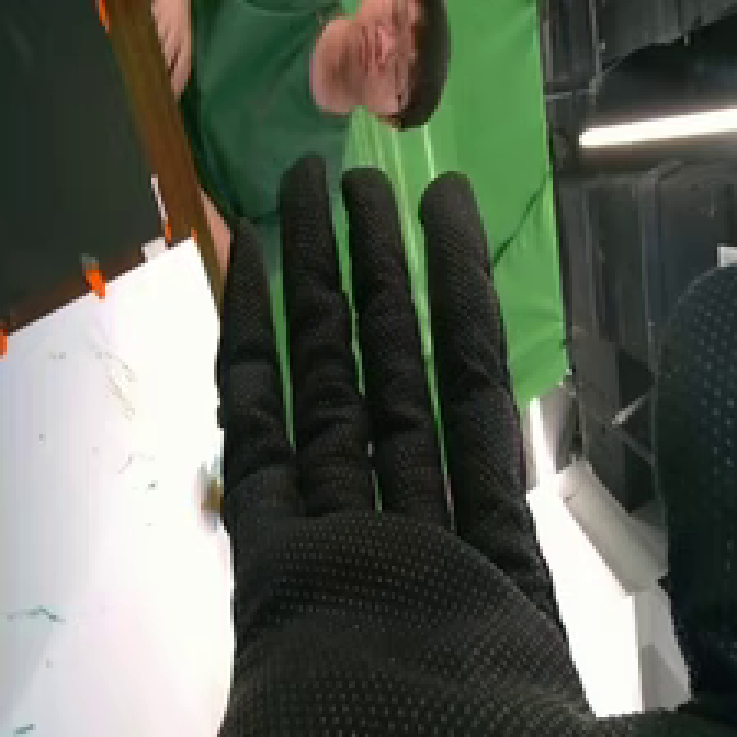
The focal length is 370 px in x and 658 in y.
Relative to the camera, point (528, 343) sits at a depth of 4.5 feet.
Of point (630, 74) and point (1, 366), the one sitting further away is point (630, 74).
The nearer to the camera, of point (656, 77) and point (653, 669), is point (656, 77).
